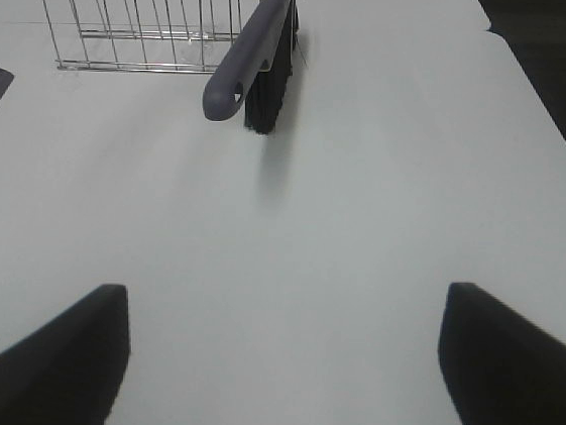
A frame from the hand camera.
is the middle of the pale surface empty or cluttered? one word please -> empty
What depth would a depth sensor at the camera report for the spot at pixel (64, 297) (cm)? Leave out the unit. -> 40.9
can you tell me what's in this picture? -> a mostly bare, shiny pale grey surface with a dark padded bar and part of a metal wire rack or basket at the top, plus dark rounded shapes poking in at the bottom corners.
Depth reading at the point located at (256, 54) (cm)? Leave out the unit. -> 43.6
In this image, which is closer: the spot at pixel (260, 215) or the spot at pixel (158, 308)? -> spot at pixel (158, 308)
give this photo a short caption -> wire rack and dark bar on pale surface
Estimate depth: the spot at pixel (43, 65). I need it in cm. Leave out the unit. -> 62.7
